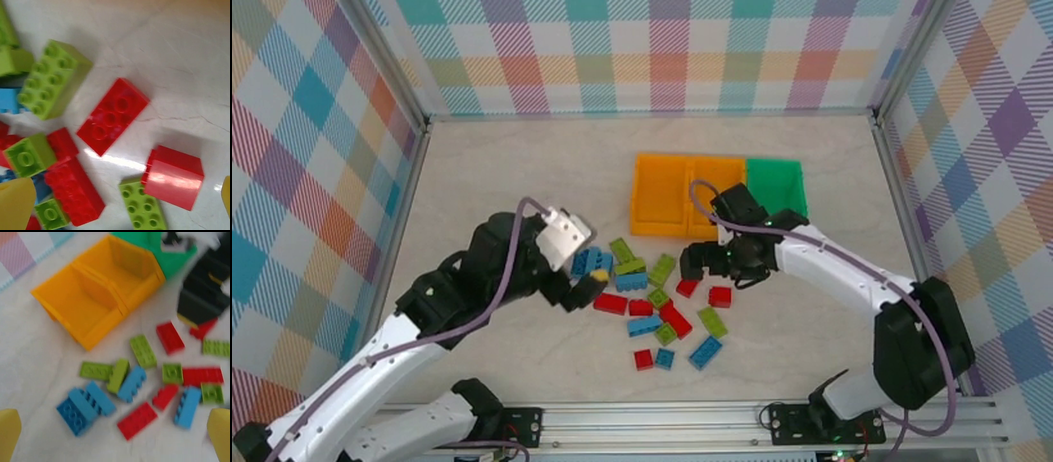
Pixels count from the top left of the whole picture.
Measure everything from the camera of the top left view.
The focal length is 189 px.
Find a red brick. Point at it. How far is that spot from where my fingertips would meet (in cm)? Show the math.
Where the fingertips would meet: at (127, 186), depth ≈ 9.3 cm
Red brick: at (172, 176), depth ≈ 14.0 cm
Ahead = object depth - fingertip depth = 14.0 - 9.3 = 4.7 cm
Right of the fingertips ≈ 3.4 cm
Down from the fingertips ≈ 1.0 cm
Straight-line distance = sqrt(ahead^2 + right^2 + down^2) = sqrt(4.7^2 + 3.4^2 + 1.0^2) = 5.9 cm
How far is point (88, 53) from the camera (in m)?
0.17
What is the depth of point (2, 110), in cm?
17.8
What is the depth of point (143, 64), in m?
0.16
